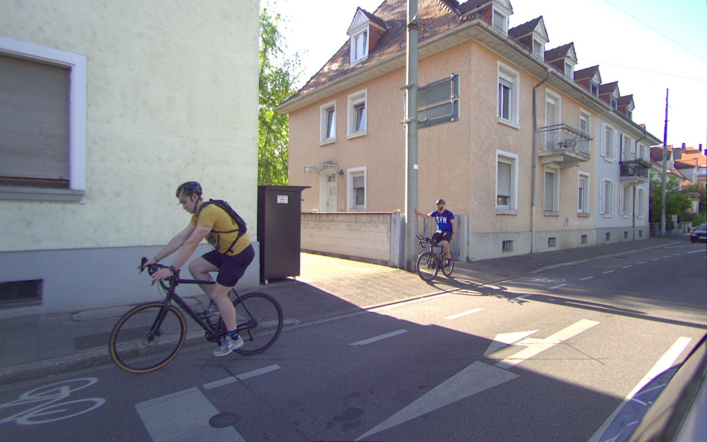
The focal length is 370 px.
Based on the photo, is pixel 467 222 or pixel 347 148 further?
pixel 347 148

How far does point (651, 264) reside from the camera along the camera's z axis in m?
12.5

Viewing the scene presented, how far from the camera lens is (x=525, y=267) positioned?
10998 millimetres

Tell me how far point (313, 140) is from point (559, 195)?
39.8ft

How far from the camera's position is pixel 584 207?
19.7m

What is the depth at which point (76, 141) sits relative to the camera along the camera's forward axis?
5.36 metres

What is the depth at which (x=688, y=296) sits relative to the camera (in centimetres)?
722

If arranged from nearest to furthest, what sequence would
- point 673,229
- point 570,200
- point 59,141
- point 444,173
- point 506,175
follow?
point 59,141 → point 444,173 → point 506,175 → point 570,200 → point 673,229

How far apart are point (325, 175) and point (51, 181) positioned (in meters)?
13.7

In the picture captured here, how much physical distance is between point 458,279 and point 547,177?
9791 mm

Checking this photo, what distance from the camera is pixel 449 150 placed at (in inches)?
502

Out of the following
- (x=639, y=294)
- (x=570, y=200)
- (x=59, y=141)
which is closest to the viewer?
(x=59, y=141)

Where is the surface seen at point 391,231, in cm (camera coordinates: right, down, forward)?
(119, 39, 1012)

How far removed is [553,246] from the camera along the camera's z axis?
1634cm

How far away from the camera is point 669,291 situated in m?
7.73

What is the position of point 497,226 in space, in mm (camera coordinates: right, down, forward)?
(5385, 334, 13253)

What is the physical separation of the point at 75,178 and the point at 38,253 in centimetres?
111

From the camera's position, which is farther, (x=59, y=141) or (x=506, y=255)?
(x=506, y=255)

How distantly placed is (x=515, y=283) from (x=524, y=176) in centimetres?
731

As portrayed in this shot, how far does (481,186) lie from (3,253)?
12060 millimetres

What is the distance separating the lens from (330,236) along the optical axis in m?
12.3

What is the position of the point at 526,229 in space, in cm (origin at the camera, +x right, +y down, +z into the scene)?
(713, 48, 1471)
